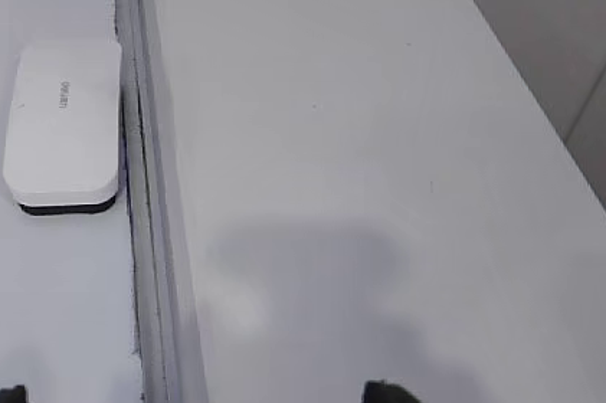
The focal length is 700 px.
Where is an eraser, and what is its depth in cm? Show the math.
Position in the image: (65, 124)
Edge pixels: (8, 123), (120, 124)
Apparent span = sqrt((120 - 8)**2 + (124 - 123)**2) = 112 px
Physical span ~ 6.2 cm
Distance = focal length * physical span / apparent span = 700 * 6.2 / 112 = 38.8 cm
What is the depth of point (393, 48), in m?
0.49
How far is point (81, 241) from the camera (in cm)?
38.2
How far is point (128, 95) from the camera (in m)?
0.45
